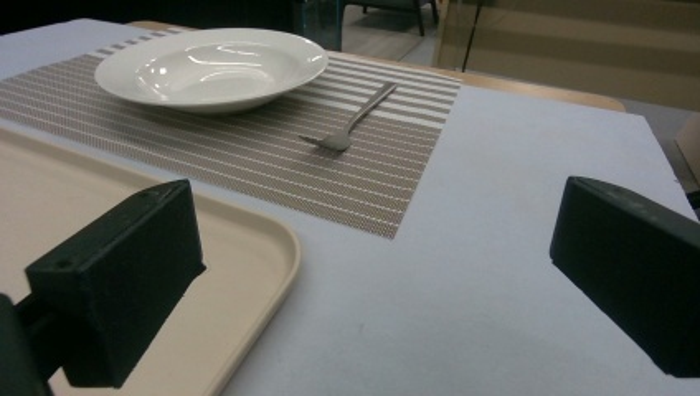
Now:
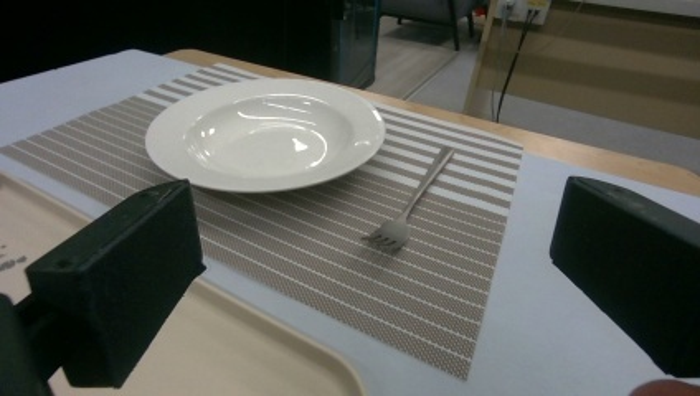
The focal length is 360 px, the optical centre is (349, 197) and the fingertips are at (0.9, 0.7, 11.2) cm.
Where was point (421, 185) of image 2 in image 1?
[361, 109]
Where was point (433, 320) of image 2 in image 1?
[367, 201]
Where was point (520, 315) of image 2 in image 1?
[446, 194]
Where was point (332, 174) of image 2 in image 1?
[274, 93]
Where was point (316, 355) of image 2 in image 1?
[257, 222]
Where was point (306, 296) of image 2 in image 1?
[251, 190]
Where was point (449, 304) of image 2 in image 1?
[383, 189]
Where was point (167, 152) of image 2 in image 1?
[117, 82]
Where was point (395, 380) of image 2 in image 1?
[329, 241]
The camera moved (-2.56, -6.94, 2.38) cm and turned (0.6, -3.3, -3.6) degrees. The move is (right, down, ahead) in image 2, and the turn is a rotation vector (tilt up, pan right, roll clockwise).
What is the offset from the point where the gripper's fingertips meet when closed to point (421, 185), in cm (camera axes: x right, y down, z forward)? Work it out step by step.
In image 1: (361, 109)
Lens distortion: small
With the camera's turn undone = (361, 109) rotated by (-0.6, 3.3, 3.6) degrees = (387, 114)
Shift in y = 114 − 185 = -71 px
Pixels from centre = 114 − 197 = -83 px
Depth = (focal length × move down − pixels from centre × move ahead) ÷ shift = (360 × (-6.94) − (-83) × 2.38) ÷ (-71) = (-2498.4 − (-197.54)) ÷ (-71) = -2300.86 ÷ (-71) = 32.4 cm
Right of the camera = (x − centre x) × depth ÷ focal length = (421 − 349) × 32.4 ÷ 360 = 6.5 cm
Down from the camera = (y − centre y) × depth ÷ focal length = (185 − 197) × 32.4 ÷ 360 = -1.1 cm
From the fingertips = (right, down, depth) − fingertips = (6.5, -1.1, 32.4) − (0.9, 0.7, 11.2) = (5.6, -1.8, 21.2) cm
Between the fingers? no
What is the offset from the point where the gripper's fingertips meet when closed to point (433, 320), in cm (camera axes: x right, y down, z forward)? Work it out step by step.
In image 1: (367, 201)
Lens distortion: small
With the camera's turn undone = (367, 201) rotated by (-0.6, 3.3, 3.6) degrees = (387, 207)
Shift in y = 207 − 320 = -113 px
Pixels from centre = 207 − 197 = 10 px
Depth = (focal length × move down − pixels from centre × move ahead) ÷ shift = (360 × (-6.94) − 10 × 2.38) ÷ (-113) = (-2498.4 − 23.8) ÷ (-113) = -2522.2 ÷ (-113) = 22.3 cm
Right of the camera = (x − centre x) × depth ÷ focal length = (433 − 349) × 22.3 ÷ 360 = 5.2 cm
Down from the camera = (y − centre y) × depth ÷ focal length = (320 − 197) × 22.3 ÷ 360 = 7.6 cm
From the fingertips = (right, down, depth) − fingertips = (5.2, 7.6, 22.3) − (0.9, 0.7, 11.2) = (4.3, 6.9, 11.1) cm
Between the fingers? no
